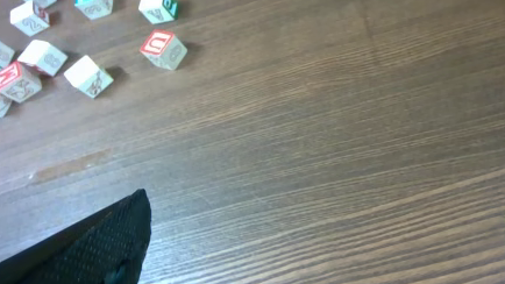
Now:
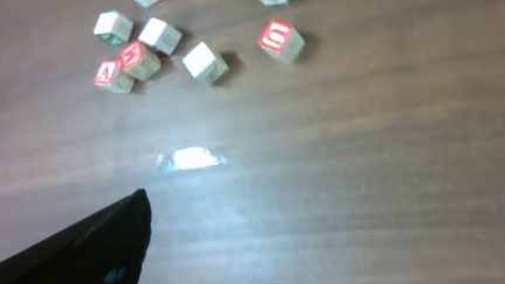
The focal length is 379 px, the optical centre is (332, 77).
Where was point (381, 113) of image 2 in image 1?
[253, 100]
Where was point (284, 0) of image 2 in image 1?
[170, 18]
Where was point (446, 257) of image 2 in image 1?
[309, 211]
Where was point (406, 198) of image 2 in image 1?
[275, 167]
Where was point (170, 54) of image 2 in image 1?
[53, 74]
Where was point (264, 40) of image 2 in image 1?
[146, 47]
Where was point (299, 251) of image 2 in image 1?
[174, 235]
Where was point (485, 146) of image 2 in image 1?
[340, 113]
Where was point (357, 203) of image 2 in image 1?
[231, 179]
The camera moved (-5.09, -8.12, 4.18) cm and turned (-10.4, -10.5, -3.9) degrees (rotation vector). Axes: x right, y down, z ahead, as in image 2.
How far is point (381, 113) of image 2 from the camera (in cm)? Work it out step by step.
Match in image 1: (253, 100)
Lens distortion: small
With the camera's turn undone = (253, 100) rotated by (10.4, 10.5, 3.9) degrees = (324, 28)
Disparity in y = 28 - 113 = -85 px
Pixels from centre = 28 - 77 = -49 px
Depth = (focal length * move down - pixels from centre * move ahead) / disparity = (379 * (-8.12) - (-49) * 4.18) / (-85) = (-3077.48 - (-204.82)) / (-85) = -2872.66 / (-85) = 33.8 cm
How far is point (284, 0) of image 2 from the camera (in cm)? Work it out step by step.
Match in image 1: (170, 18)
Lens distortion: small
With the camera's turn undone = (170, 18) rotated by (10.4, 10.5, 3.9) degrees = (248, -58)
Disparity in y = -58 - 0 = -58 px
Pixels from centre = -58 - 77 = -135 px
Depth = (focal length * move down - pixels from centre * move ahead) / disparity = (379 * (-8.12) - (-135) * 4.18) / (-58) = (-3077.48 - (-564.3)) / (-58) = -2513.18 / (-58) = 43.3 cm
